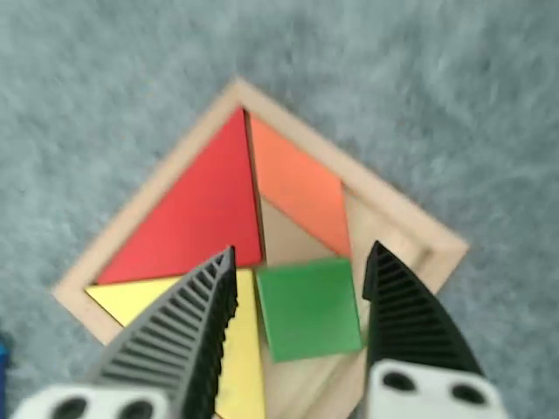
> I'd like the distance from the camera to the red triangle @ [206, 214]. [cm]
16.6 centimeters
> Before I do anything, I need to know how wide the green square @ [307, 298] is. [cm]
3.5 centimeters
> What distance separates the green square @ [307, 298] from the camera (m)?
0.151 meters
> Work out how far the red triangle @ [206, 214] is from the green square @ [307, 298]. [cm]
5.5 centimeters
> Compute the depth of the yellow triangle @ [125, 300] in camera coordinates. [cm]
16.1 centimeters
